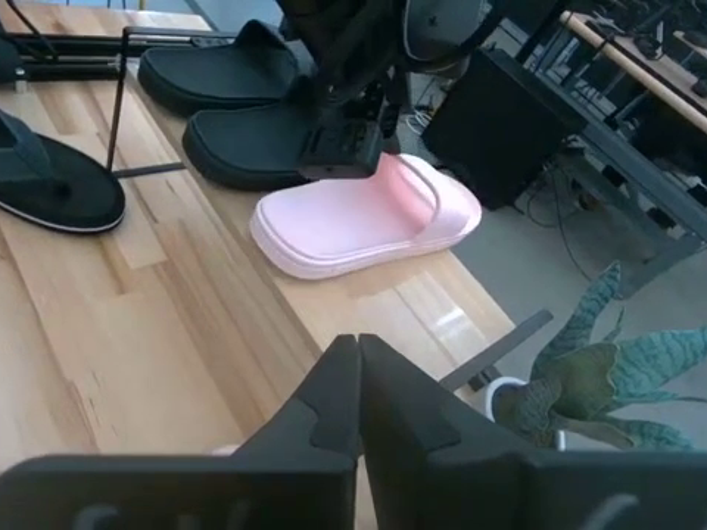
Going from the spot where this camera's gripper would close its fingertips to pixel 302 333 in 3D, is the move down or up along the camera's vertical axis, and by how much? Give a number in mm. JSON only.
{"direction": "down", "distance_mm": 30}

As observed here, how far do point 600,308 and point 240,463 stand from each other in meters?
0.49

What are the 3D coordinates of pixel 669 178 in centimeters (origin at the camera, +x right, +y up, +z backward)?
(145.6, 39.8, -232.4)

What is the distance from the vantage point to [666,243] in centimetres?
261.7

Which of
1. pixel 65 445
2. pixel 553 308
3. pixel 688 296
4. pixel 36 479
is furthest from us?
pixel 688 296

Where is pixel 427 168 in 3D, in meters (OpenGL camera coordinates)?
(0.067, 0.088, -0.444)

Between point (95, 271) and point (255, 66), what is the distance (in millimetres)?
257

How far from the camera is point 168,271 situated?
488 millimetres

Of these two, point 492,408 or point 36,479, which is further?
point 492,408

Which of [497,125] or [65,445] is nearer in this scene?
[65,445]

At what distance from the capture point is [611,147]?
7.723 ft

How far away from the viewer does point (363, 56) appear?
0.29 metres

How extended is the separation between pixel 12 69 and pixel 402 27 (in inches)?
19.80

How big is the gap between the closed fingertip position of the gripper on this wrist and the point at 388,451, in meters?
0.03

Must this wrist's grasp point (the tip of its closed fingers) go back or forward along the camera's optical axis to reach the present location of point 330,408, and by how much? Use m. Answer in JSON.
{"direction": "back", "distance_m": 0.040}

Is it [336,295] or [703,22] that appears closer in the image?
[336,295]

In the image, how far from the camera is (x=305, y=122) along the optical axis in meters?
0.45

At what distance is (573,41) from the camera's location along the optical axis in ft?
8.03

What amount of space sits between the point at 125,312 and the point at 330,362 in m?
0.41

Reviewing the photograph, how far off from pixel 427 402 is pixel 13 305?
44.6 cm

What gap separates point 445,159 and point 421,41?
2.33 metres

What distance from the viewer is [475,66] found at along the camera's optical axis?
7.510 ft

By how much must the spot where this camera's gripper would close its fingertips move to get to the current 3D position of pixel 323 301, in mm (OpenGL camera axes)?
(-25, -8, -253)

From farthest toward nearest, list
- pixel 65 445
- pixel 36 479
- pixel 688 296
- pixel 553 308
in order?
pixel 688 296, pixel 553 308, pixel 65 445, pixel 36 479

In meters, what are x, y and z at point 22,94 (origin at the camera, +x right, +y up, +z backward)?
(-0.396, 0.204, -0.540)

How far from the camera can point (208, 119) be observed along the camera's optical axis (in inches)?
15.25

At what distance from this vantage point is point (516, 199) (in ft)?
8.22
